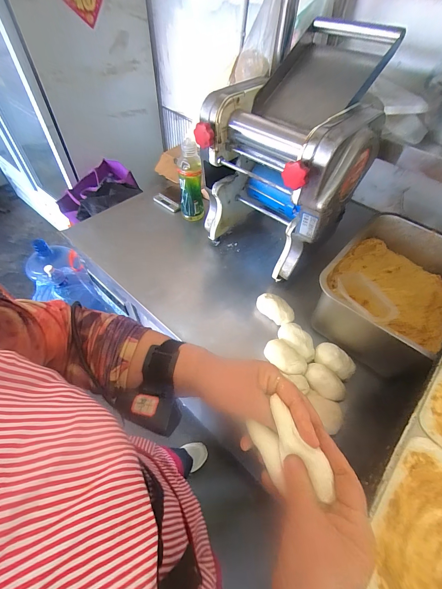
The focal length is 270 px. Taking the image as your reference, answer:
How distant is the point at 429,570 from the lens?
274 millimetres

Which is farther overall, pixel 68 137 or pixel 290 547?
pixel 68 137

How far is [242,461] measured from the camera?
3.490 feet

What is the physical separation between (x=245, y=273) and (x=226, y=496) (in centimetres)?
94.5

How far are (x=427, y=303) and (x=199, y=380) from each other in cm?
55.6

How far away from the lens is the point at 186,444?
3.675 feet

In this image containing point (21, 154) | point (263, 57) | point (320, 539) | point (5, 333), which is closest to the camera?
point (320, 539)

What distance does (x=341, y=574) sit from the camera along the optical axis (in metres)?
0.185

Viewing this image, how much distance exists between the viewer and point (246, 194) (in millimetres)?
755

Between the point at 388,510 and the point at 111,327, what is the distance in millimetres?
377

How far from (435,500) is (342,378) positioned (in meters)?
0.238

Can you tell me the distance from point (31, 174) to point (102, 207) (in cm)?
109.5

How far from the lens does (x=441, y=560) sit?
279 millimetres

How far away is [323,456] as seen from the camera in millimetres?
240

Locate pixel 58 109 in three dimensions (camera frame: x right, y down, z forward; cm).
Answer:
(-71.3, -81.0, 118.0)

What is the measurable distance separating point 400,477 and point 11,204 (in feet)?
8.482

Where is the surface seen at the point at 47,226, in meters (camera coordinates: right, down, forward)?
(-1.258, -0.496, 1.949)

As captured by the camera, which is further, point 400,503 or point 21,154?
point 21,154

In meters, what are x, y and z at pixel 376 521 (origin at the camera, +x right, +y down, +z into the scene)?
(0.172, 0.252, 0.298)

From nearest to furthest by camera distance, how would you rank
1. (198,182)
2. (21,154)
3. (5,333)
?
1. (5,333)
2. (198,182)
3. (21,154)

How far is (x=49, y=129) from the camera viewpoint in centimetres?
102.2

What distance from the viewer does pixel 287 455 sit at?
0.252 m
